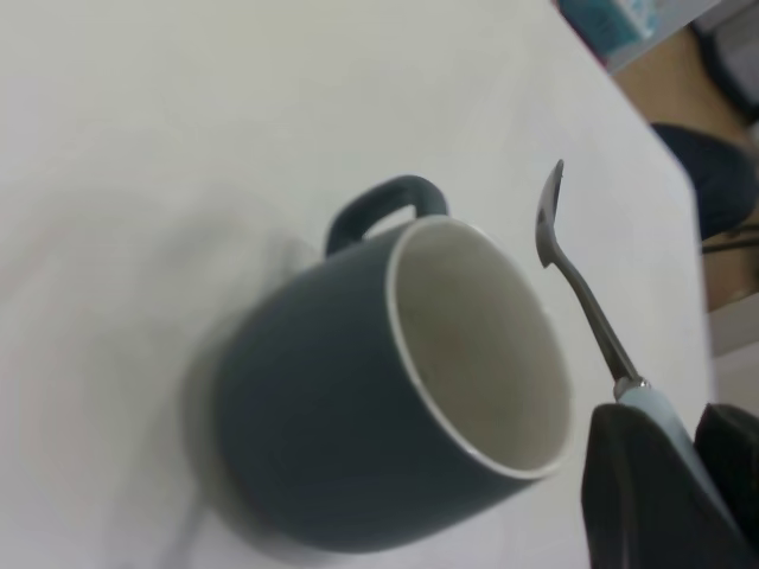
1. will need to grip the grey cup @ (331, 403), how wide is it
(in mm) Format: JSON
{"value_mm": 113}
